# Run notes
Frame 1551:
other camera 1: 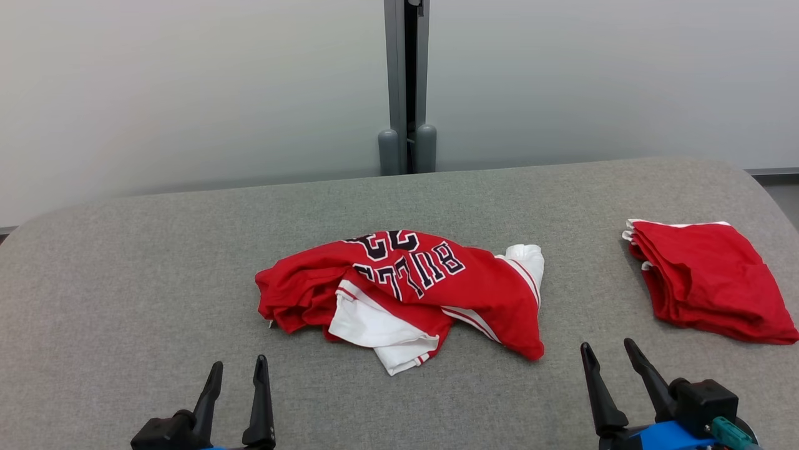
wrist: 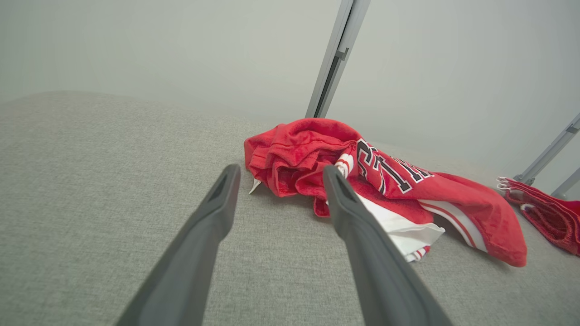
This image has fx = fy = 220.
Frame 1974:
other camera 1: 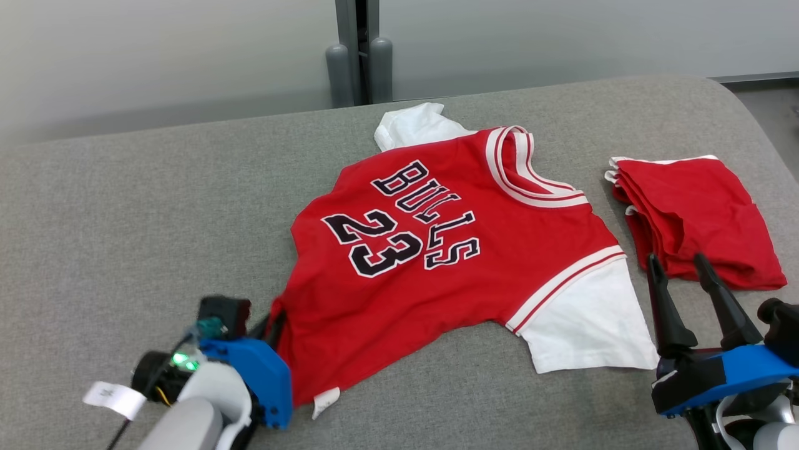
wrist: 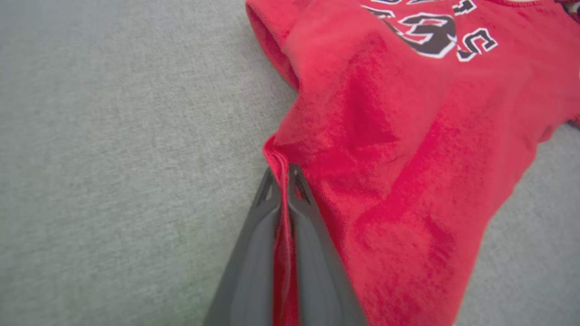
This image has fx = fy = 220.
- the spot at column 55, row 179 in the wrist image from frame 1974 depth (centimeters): 10.2
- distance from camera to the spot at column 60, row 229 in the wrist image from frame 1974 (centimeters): 9.3
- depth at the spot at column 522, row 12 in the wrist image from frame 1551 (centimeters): 61.6
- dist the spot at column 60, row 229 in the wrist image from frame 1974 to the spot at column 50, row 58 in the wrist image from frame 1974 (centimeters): 12.3
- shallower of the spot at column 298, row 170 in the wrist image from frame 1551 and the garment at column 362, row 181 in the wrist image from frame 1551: spot at column 298, row 170 in the wrist image from frame 1551
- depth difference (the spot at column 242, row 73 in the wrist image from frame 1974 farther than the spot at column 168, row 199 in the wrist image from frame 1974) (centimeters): 3.7
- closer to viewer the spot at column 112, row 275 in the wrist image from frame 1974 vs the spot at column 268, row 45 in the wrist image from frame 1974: spot at column 112, row 275 in the wrist image from frame 1974
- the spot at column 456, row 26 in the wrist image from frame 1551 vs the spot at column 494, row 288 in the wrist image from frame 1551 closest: spot at column 494, row 288 in the wrist image from frame 1551
